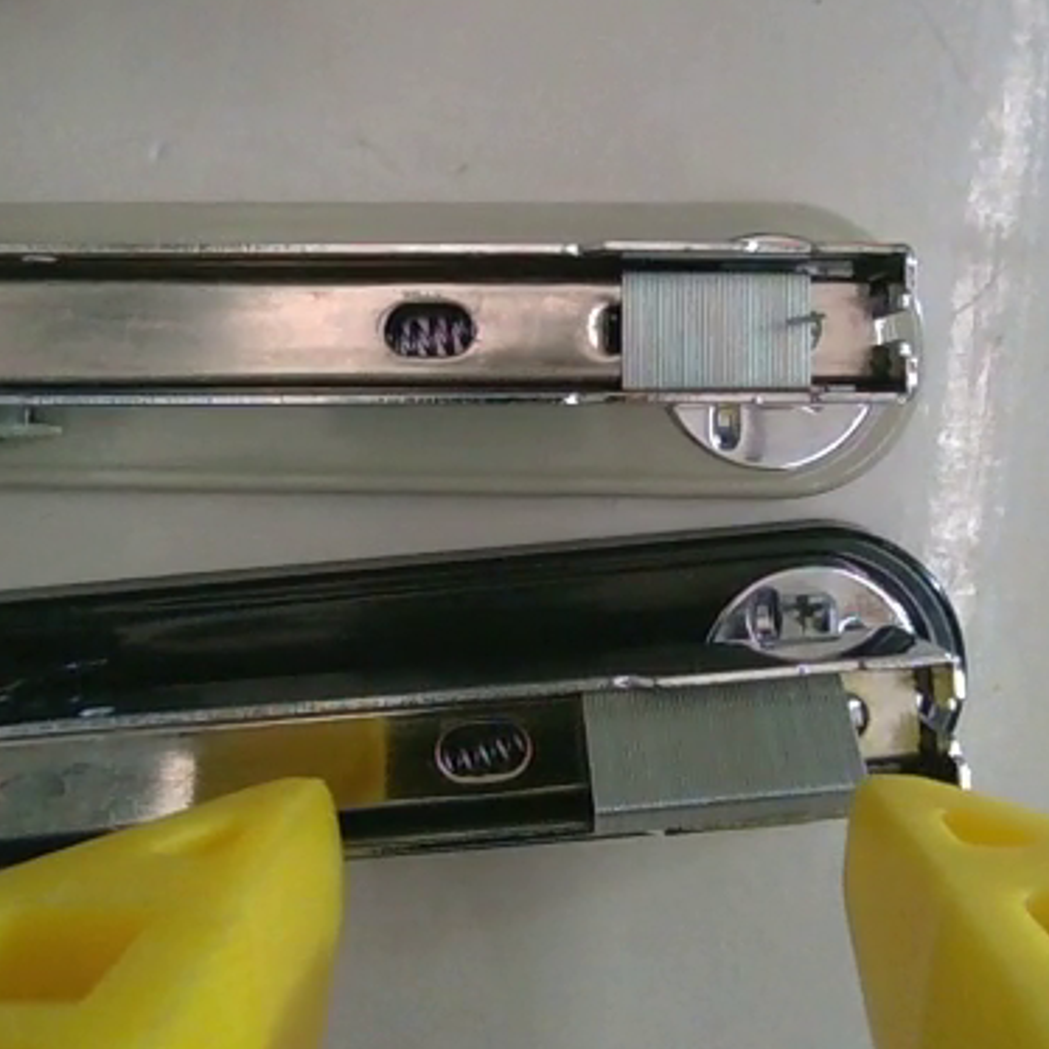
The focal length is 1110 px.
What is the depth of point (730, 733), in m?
0.107
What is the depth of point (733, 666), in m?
0.111
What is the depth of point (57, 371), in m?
0.107
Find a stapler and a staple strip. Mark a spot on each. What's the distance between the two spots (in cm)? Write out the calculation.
Stapler: at (239, 329), depth ≈ 10.8 cm
Staple strip: at (722, 323), depth ≈ 11.1 cm
Difference across the image ≈ 4.8 cm
Depth difference = 11.1 - 10.8 = 0.3 cm
Straight-line distance = sqrt(difference across the image^2 + depth difference^2) = sqrt(4.8^2 + 0.3^2) = 4.8 cm
